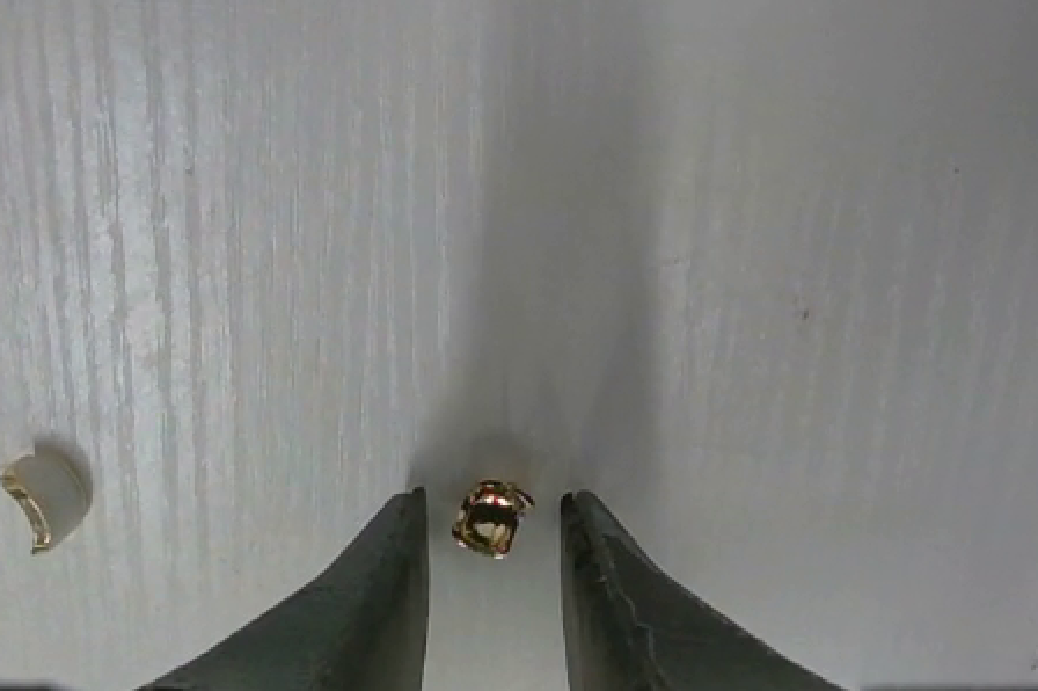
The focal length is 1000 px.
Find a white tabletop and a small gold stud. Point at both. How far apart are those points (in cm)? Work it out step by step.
White tabletop: at (916, 604), depth ≈ 16.1 cm
Small gold stud: at (490, 515), depth ≈ 14.9 cm
Gap across the image ≈ 7.0 cm
Depth gap = 16.1 - 14.9 = 1.2 cm
Straight-line distance = sqrt(gap across the image^2 + depth gap^2) = sqrt(7.0^2 + 1.2^2) = 7.1 cm
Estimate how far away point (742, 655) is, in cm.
8.6
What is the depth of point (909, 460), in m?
0.151
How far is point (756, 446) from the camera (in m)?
0.150
